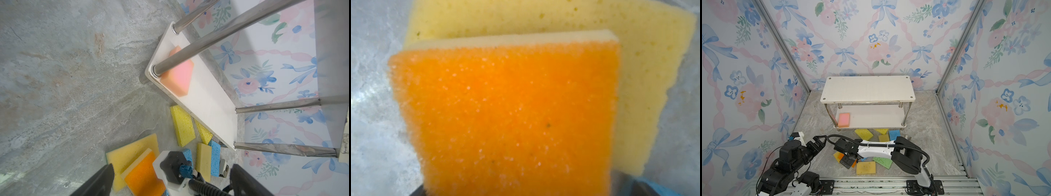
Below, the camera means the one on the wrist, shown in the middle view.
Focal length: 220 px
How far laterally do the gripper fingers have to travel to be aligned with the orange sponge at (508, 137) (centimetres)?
Close to 1.0 centimetres to the left.
